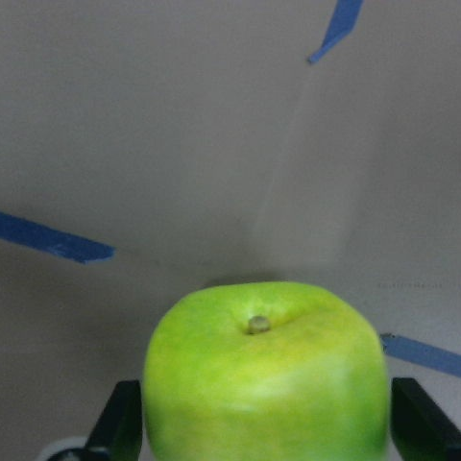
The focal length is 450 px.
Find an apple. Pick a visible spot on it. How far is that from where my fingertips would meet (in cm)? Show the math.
Where the fingertips would meet: at (263, 392), depth ≈ 16.0 cm
Apple: at (265, 376), depth ≈ 12.6 cm
Forward = object depth - fingertip depth = 12.6 - 16.0 = -3.4 cm
Right of the fingertips ≈ -0.2 cm
Down from the fingertips ≈ -1.7 cm
Distance = √(forward² + right² + down²) = √((-3.4)² + (-0.2)² + (-1.7)²) = 3.8 cm
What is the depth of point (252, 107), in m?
0.177
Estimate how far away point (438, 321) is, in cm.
19.6
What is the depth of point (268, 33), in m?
0.175
